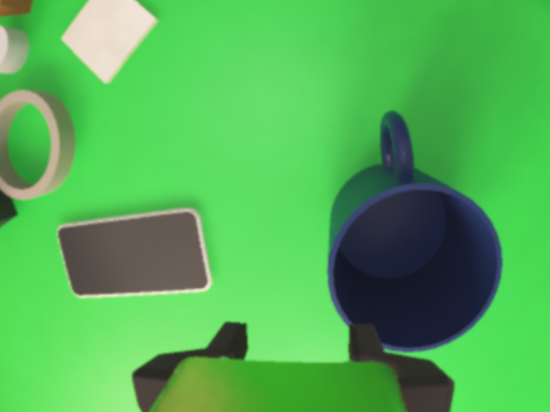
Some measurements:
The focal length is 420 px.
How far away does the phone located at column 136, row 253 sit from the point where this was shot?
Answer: 33.2 centimetres
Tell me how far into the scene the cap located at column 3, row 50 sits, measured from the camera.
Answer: 29.3 centimetres
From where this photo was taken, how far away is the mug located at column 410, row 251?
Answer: 30.4 centimetres
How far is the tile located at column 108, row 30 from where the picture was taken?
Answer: 30.2 centimetres
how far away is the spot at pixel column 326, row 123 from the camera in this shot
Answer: 29.9 centimetres
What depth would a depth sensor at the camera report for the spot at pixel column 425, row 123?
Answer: 28.9 centimetres
